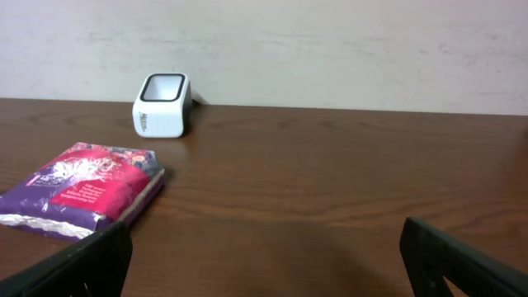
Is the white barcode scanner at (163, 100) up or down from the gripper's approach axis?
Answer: down
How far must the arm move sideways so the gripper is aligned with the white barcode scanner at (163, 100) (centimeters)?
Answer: left by 17.3cm
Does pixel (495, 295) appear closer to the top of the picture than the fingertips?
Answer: no
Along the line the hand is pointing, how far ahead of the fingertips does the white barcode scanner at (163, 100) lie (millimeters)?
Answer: 384mm
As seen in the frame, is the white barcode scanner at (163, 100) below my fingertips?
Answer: no
